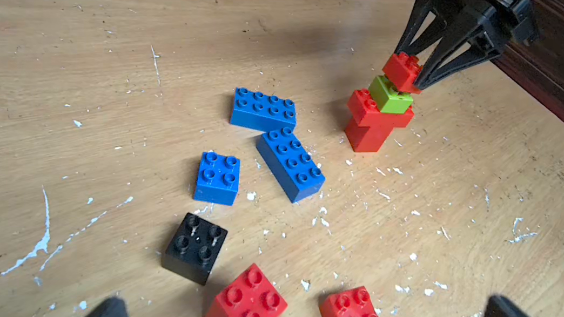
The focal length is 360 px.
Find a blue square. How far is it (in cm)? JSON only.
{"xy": [217, 167], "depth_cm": 28.5}
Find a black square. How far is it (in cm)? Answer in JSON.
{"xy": [189, 257], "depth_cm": 23.1}
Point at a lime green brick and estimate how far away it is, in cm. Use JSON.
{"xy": [394, 102], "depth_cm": 34.5}
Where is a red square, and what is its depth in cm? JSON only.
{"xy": [247, 307], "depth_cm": 20.7}
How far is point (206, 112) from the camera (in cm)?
35.0
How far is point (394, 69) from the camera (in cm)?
34.0
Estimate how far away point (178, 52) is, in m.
0.39
